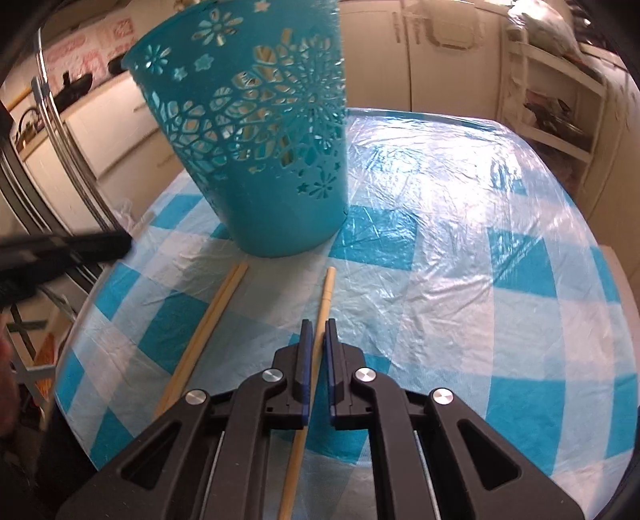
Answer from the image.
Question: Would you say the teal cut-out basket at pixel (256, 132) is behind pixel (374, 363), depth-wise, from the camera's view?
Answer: No

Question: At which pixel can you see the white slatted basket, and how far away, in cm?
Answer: I'd need a view that shows the white slatted basket, and this one doesn't.

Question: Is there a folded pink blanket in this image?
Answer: No

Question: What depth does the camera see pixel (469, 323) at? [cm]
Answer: 11.6 cm

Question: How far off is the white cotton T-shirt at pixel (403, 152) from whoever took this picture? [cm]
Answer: There isn't a white cotton T-shirt in this view.

